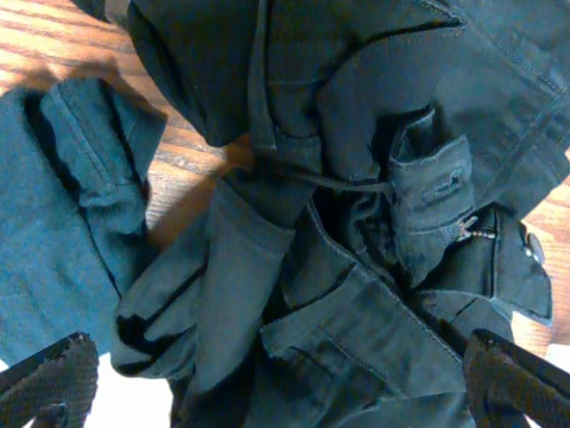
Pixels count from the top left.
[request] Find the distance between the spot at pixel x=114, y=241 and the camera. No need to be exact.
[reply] Approx. 8 inches
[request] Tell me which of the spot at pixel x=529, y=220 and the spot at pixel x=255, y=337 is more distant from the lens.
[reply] The spot at pixel x=529, y=220
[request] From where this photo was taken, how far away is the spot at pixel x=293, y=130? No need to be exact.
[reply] Approx. 6 inches
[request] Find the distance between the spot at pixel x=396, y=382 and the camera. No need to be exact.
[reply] Approx. 8 inches
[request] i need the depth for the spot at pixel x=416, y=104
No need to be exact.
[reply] Approx. 7 inches
